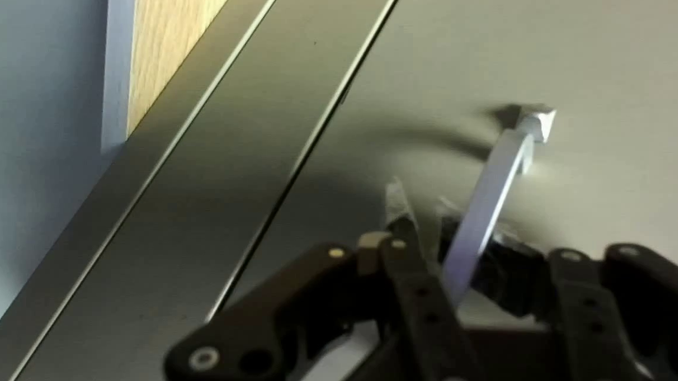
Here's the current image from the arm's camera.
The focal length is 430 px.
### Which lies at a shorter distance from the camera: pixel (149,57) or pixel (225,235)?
pixel (225,235)

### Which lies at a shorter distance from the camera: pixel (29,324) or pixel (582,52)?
pixel (582,52)

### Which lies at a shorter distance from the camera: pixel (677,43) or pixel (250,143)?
pixel (677,43)

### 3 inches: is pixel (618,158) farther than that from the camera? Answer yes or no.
yes

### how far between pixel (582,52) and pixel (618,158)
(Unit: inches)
2.1 inches

